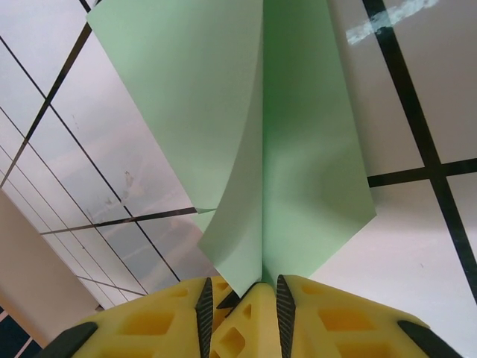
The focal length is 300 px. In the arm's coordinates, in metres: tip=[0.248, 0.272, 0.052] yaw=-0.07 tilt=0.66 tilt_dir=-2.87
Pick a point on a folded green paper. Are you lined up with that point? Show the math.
Folded green paper: pixel (298, 149)
Spot straight below the gripper: (298, 221)
Offset right in the picture ~ -0.004 m
Offset up in the picture ~ 0.032 m
Picture right, in the arm's axes = (cos(yaw), sin(yaw)) = (cos(-0.07), sin(-0.07)) = (0.998, -0.070)
Picture up, in the arm's axes = (-sin(yaw), cos(yaw)) = (0.070, 0.998)
Move = offset right * picture right + offset up * picture up = -0.004 * (0.998, -0.070) + 0.032 * (0.070, 0.998) = (-0.002, 0.032) m
Goal = tip + move = (0.248, 0.272) + (-0.002, 0.032) = (0.246, 0.304) m
Length of the move = sqrt((-0.002)**2 + 0.032**2) = 0.032 m
Lined up (within 0.02 m)? 0.032 >= 0.02, so no
